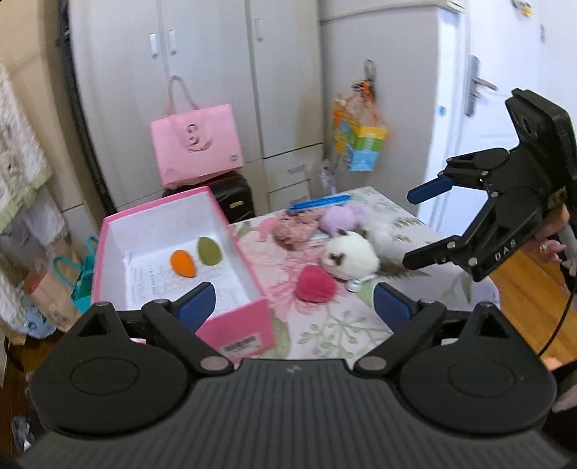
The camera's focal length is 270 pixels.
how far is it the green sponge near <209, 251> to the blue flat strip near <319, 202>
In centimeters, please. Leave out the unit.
21.5
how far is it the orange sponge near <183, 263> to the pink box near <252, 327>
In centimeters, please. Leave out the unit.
20.9
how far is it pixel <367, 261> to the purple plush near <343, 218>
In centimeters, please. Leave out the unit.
10.0
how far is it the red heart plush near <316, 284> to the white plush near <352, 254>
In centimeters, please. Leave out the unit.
6.8
